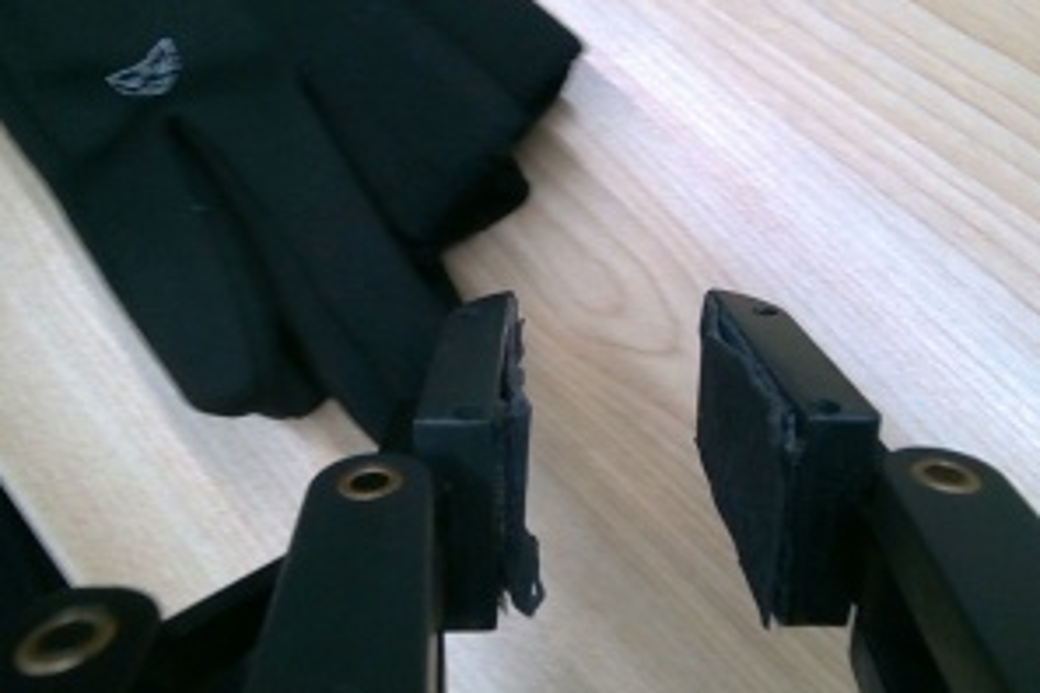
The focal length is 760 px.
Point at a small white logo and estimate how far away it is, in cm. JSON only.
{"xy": [145, 82], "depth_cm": 16.3}
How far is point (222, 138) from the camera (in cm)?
15.9
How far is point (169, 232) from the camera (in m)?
0.154
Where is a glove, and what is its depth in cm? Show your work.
Location: (285, 302)
Opposite edges: (64, 209), (281, 56)
Apparent span = √((281 - 64)² + (209 - 56)²) = 266 px
Physical span ≈ 5.6 cm
Distance = focal length · physical span / apparent span = 760 · 5.6 / 266 = 16.0 cm
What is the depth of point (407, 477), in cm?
6.9
